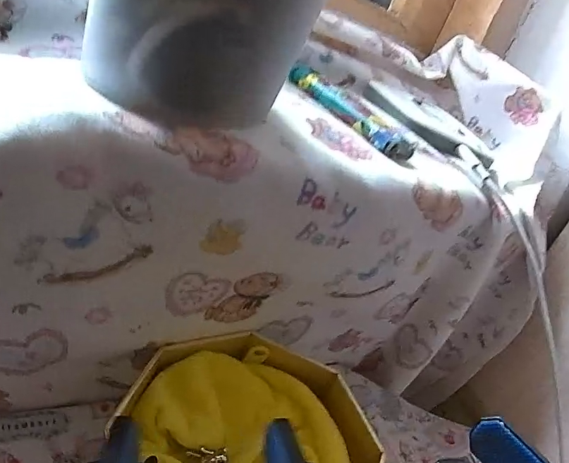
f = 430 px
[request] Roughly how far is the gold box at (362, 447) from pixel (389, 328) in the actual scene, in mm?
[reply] approx. 106 millimetres
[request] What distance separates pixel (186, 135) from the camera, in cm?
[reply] approx. 13.0 centimetres
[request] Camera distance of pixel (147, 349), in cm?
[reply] approx. 17.9 centimetres
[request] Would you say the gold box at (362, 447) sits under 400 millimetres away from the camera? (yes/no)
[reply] yes
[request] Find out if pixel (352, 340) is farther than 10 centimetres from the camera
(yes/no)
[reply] yes
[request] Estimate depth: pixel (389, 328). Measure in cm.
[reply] approx. 28.3 centimetres
